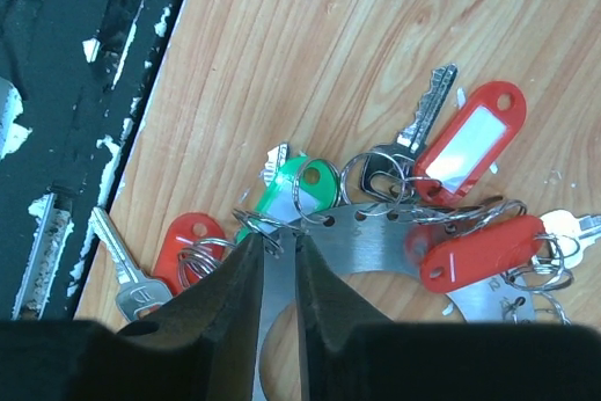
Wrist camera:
> If your gaze crosses the photo side to side and lands on the green tag at <320, 183> later than the red tag at <498, 248>, which edge is it heading toward, left or right?
left
> If you slide a sheet of paper up over the printed photo from its bottom edge, which of the green tag at <320, 183> or the key at <143, 293> gets hidden first?
the key
> Pushing it toward the image centre, which direction does the red tag at <498, 248> go: left or right?
left
> To push the green tag at <320, 183> toward the key at <143, 293>, should I put my hand on the right or left side of the green tag at <320, 183>, as seen from the camera?
right
